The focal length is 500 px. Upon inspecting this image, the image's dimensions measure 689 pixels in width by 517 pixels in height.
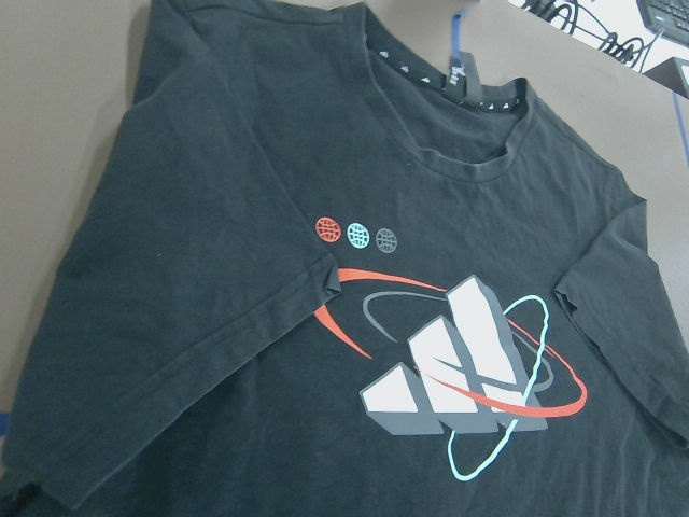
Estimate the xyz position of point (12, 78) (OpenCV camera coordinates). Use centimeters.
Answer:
(-16.9, -9.3, 25.2)

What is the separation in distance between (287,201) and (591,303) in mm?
291

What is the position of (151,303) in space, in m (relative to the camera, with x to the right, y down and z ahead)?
(-0.096, 0.021, 0.248)

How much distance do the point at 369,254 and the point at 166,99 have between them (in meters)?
0.156

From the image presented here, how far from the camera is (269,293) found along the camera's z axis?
287mm

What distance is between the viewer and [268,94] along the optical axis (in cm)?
32.9

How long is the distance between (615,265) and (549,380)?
14.1 centimetres

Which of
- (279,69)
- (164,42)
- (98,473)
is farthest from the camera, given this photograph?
(279,69)

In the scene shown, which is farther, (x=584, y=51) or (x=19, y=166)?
(x=584, y=51)

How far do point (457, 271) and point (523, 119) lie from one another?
180 mm

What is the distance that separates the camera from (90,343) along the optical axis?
22.7cm

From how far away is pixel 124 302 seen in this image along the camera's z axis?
0.790ft

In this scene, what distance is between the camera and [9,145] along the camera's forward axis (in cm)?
24.4

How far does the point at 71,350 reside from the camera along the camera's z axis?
0.222m

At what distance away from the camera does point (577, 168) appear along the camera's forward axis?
495 millimetres

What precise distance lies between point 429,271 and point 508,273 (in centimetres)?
8.3

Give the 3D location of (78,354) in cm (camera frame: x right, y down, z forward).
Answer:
(-11.9, 4.2, 22.3)

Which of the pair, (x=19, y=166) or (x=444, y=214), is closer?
(x=19, y=166)

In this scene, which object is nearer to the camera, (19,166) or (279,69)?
(19,166)

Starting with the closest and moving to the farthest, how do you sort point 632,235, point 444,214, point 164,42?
point 164,42, point 444,214, point 632,235

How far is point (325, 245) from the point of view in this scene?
1.053ft

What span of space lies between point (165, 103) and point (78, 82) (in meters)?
0.045

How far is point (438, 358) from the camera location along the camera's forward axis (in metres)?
0.344
